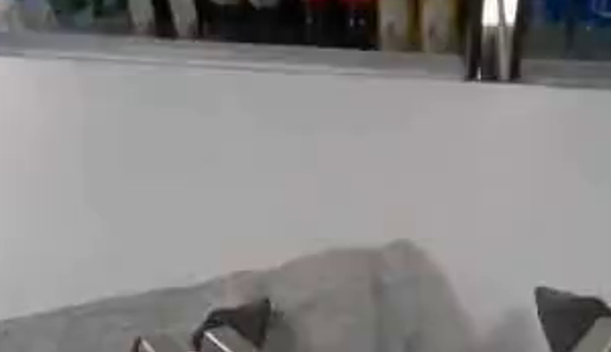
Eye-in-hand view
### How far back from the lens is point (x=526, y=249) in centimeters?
approx. 24 cm

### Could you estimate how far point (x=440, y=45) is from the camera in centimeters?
approx. 110 cm

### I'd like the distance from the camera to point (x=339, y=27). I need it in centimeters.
approx. 114 cm

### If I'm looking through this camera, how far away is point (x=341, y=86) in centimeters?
approx. 33 cm

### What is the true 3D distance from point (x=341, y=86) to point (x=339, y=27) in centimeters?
approx. 84 cm

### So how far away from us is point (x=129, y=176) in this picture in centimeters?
approx. 29 cm

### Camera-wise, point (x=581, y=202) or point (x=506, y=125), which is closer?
point (x=581, y=202)

